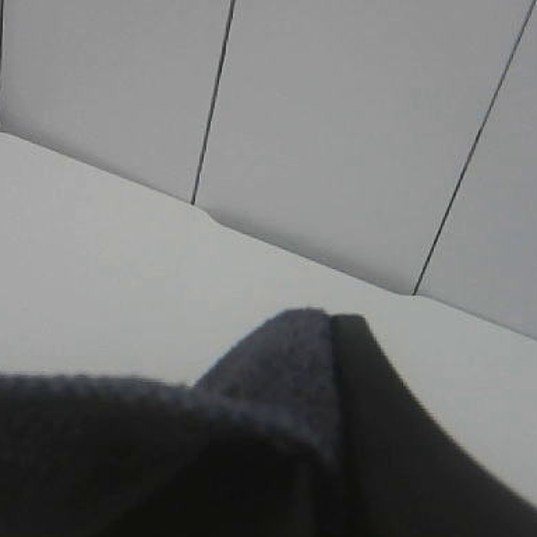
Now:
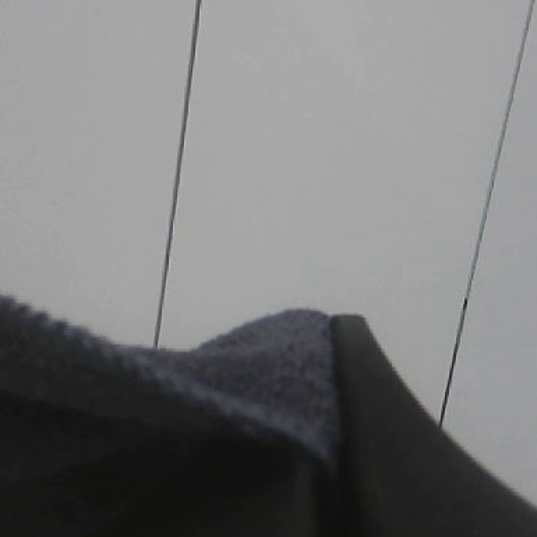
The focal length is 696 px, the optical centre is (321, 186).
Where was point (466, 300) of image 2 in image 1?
[480, 132]
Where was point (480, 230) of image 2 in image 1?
[505, 78]
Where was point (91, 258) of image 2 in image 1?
[156, 63]
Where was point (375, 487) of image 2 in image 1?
on the gripper
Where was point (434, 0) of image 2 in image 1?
out of view
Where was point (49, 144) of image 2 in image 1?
out of view
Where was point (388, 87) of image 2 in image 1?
out of view
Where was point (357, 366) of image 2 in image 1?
on the gripper
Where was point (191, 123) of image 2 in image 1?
out of view
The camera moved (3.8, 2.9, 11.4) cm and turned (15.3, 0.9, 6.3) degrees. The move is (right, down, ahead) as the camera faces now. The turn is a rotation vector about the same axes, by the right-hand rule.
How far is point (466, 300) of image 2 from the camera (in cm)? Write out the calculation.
In image 1: (480, 132)
Lens distortion: small
Corrected for the turn = (480, 132) rotated by (-15.3, -0.9, -6.3) degrees = (474, 302)
Shift in x = 474 − 466 = 8 px, too small to triangulate
Depth by eye ≈ 82.2 cm
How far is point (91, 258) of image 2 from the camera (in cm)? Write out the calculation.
In image 1: (156, 63)
Lens distortion: small
Corrected for the turn = (156, 63) rotated by (-15.3, -0.9, -6.3) degrees = (143, 269)
Shift in x = 143 − 91 = 52 px
Pixels from centre = 143 − 321 = -178 px
Depth = (focal length × move right − pixels from centre × move ahead) ÷ shift = (696 × 3.8 − (-178) × 11.4) ÷ 52 = (2644.8 − (-2029.2)) ÷ 52 = 4674 ÷ 52 = 89.9 cm
